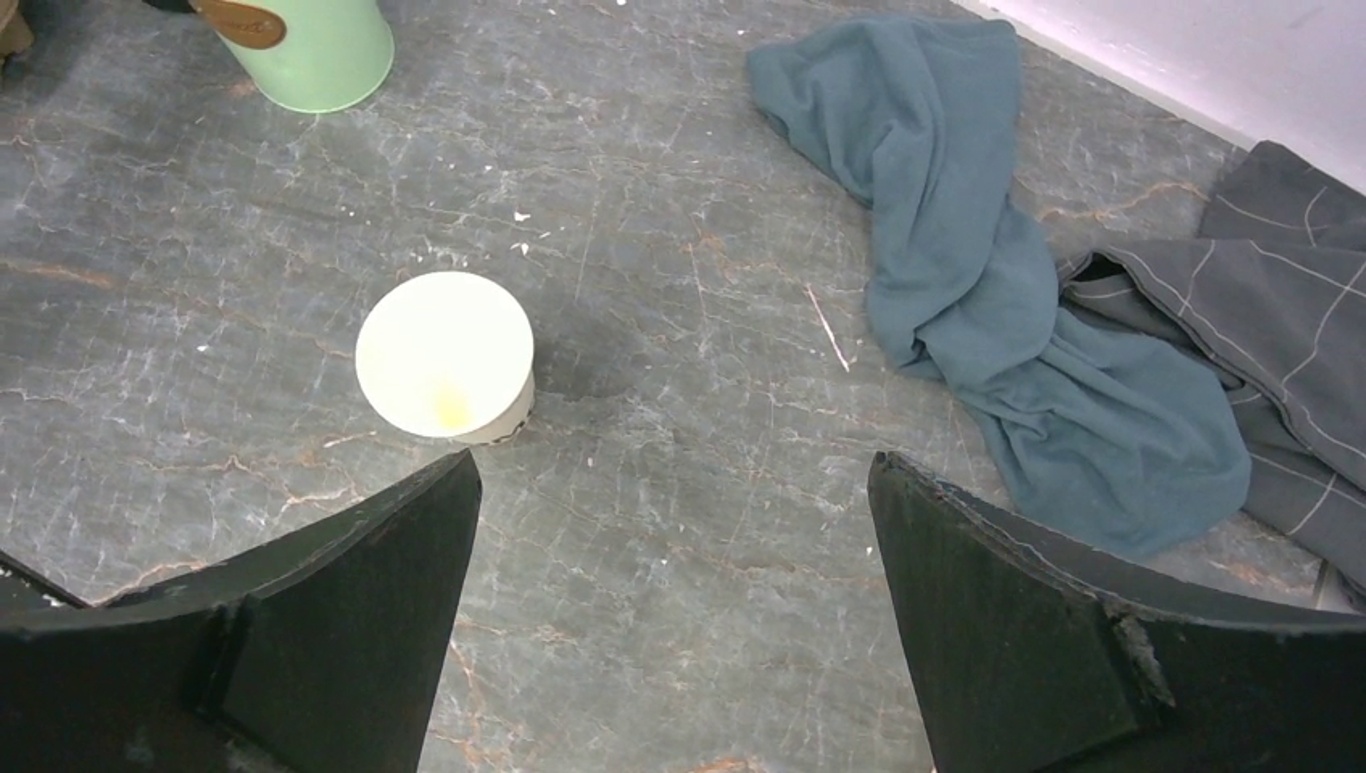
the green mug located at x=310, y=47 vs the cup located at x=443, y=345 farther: green mug
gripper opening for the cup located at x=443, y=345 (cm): 8.8
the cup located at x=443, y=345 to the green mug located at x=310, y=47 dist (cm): 25.4
